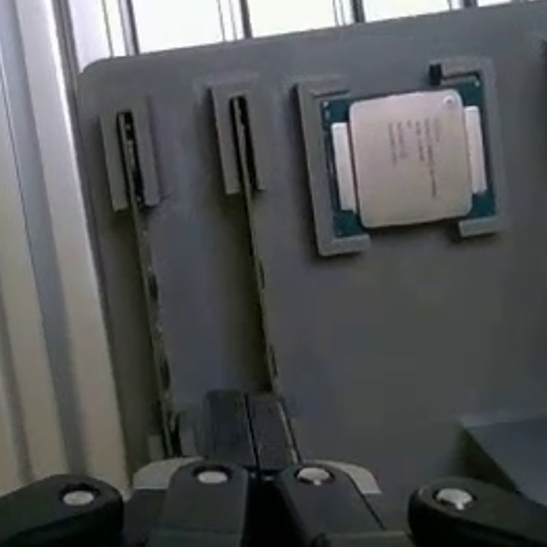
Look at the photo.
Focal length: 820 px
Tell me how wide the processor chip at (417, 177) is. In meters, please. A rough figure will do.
I'd say 0.04 meters.
